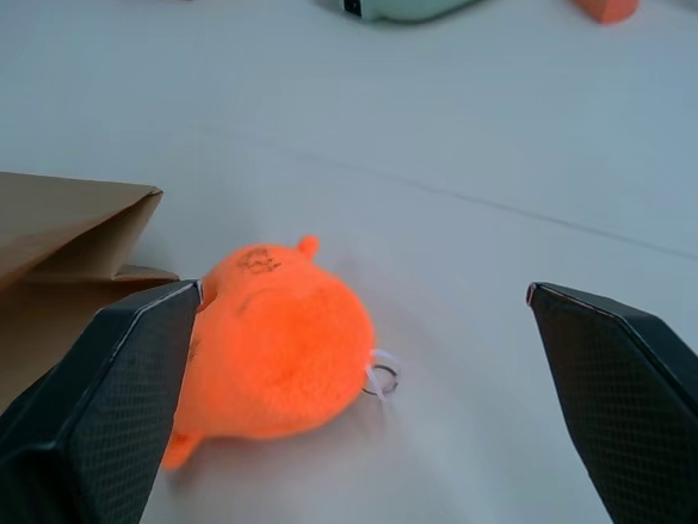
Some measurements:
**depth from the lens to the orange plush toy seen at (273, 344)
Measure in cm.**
16.3

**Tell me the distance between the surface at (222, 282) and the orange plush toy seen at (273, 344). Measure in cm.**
3.5

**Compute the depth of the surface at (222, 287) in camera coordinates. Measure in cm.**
17.7

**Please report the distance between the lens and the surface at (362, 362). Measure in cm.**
17.8

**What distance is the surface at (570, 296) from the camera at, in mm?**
89

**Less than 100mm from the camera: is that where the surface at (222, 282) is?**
no

